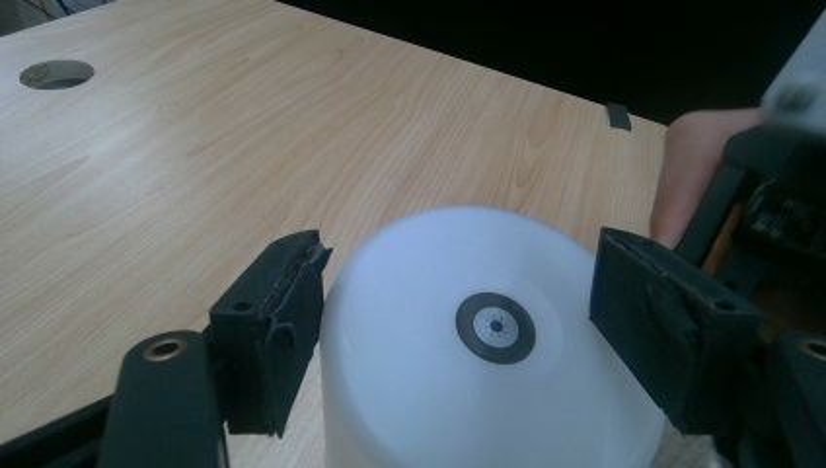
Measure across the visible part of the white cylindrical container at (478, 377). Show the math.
Real span ~ 5.7 cm
Opposite edges: (322, 337), (600, 337)
Apparent span = 600 - 322 = 278 px
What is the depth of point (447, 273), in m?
0.09
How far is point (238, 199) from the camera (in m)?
0.28
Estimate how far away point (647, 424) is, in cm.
7.6
